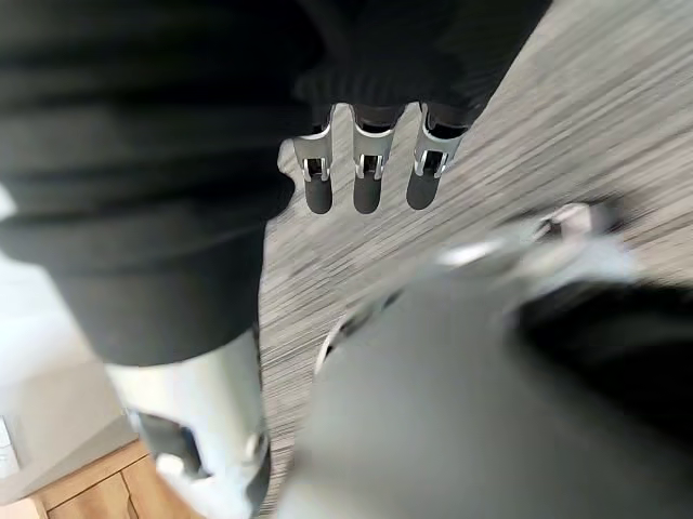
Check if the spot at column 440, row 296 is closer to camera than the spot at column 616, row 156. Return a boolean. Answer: true
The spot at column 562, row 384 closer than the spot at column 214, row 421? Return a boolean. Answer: false
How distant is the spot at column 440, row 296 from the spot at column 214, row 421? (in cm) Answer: 14.9 centimeters
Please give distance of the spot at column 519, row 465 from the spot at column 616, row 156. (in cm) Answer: 54.0 centimeters
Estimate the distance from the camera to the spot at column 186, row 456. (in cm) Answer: 7.1 centimeters
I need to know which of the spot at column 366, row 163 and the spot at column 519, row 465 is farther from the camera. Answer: the spot at column 366, row 163
